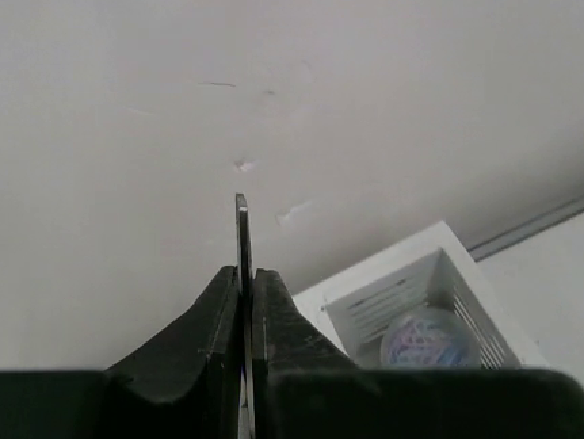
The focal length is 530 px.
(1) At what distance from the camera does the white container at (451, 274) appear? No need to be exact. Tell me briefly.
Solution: 0.30 m from the camera.
